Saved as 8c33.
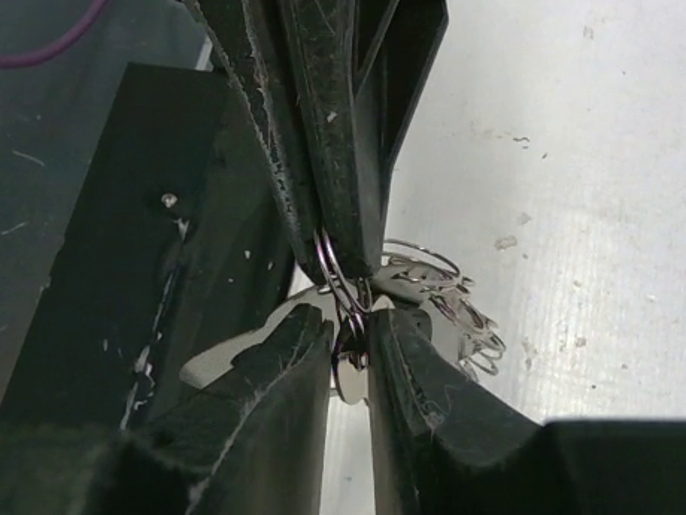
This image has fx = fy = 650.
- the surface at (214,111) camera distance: 39.2 cm
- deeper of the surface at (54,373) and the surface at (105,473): the surface at (54,373)
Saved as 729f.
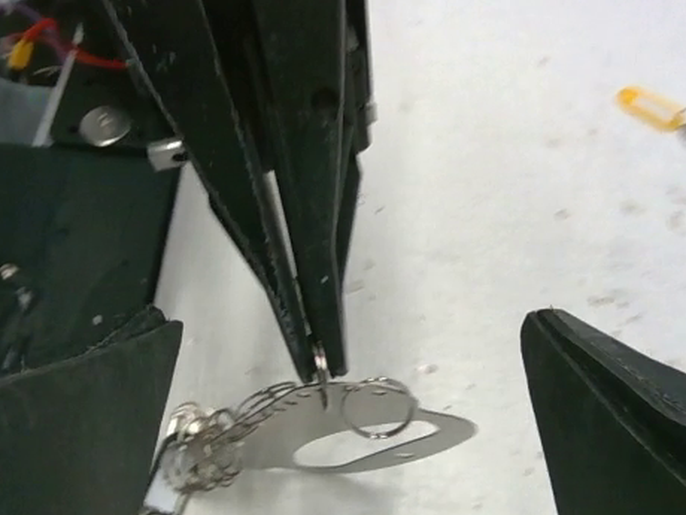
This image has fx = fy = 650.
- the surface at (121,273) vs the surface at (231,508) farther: the surface at (121,273)
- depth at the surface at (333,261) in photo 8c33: 13.3 cm
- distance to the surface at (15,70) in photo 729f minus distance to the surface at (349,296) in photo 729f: 5.5 cm
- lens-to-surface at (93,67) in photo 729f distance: 42.4 cm
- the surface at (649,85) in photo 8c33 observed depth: 36.1 cm
